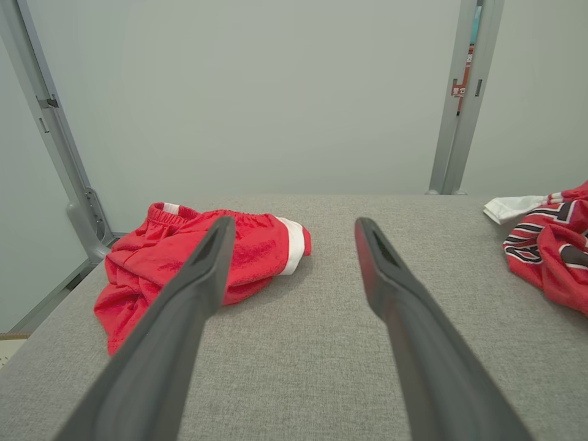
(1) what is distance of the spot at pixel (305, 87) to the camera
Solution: About 25.8 in
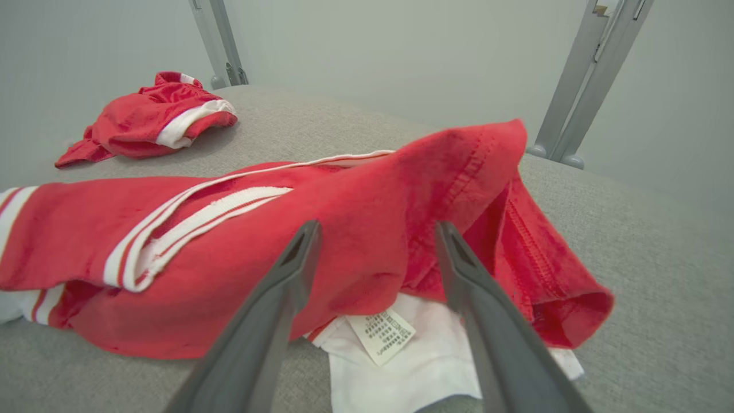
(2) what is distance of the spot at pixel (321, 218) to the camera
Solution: About 4.4 in
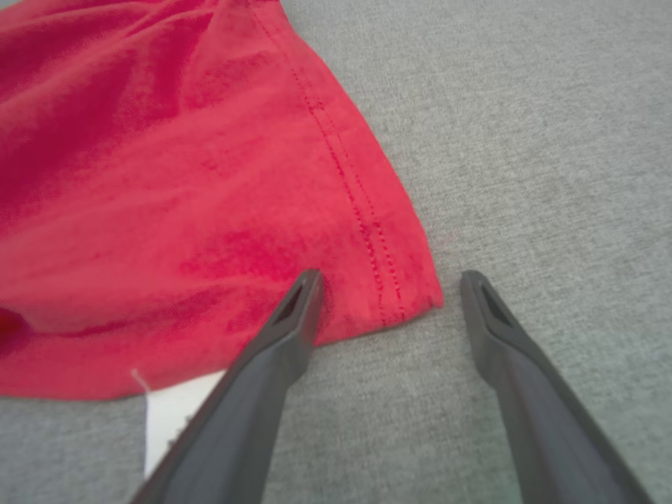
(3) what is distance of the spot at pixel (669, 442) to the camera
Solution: About 2.6 in
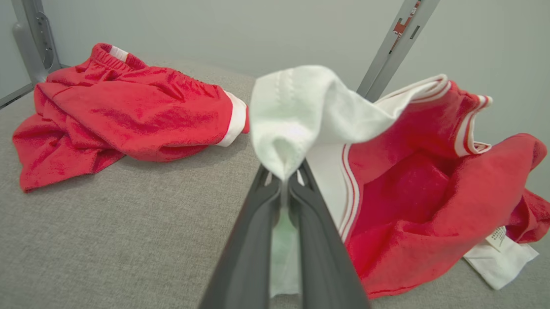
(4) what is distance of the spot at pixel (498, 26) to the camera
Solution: About 22.2 in
